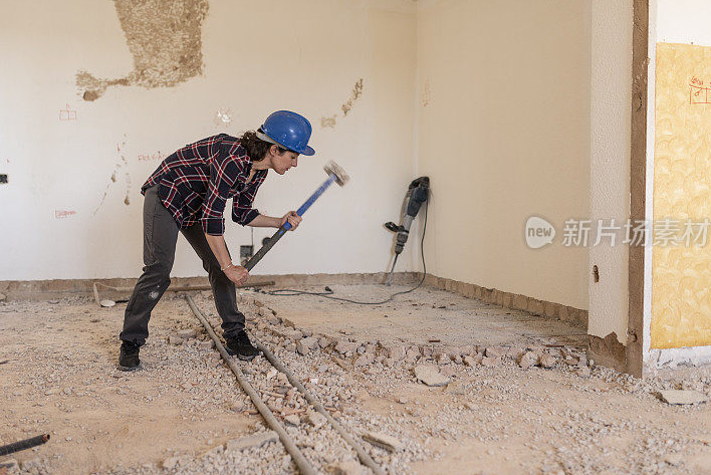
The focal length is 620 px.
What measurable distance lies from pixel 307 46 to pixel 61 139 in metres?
2.25

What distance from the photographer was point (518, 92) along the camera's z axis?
4.46 m

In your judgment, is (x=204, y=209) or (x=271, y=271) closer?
(x=204, y=209)

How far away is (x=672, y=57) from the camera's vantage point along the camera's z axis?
2.68 meters

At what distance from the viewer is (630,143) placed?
2.76 meters

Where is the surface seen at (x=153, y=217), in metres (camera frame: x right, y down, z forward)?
(-0.96, -0.10, 2.93)

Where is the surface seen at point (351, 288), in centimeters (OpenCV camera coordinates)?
(-3, 47, 564)

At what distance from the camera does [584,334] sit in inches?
144

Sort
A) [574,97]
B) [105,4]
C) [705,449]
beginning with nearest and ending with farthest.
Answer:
[705,449] < [574,97] < [105,4]

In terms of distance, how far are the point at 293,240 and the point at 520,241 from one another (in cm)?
212

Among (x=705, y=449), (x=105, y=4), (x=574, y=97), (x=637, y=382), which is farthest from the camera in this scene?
(x=105, y=4)

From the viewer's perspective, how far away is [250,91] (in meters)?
5.45

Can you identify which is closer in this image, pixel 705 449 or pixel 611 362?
pixel 705 449

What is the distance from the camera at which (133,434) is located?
222cm

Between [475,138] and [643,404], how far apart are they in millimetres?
2918

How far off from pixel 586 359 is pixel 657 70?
1370 millimetres

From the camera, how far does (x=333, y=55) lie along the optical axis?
566 centimetres

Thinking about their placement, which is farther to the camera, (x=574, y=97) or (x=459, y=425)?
(x=574, y=97)

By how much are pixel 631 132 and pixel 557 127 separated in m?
1.36

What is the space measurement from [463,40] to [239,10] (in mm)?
1960

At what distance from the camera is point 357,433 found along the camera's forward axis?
219 cm

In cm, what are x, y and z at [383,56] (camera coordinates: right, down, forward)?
(26, -170, 581)

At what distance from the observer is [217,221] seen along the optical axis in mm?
2770
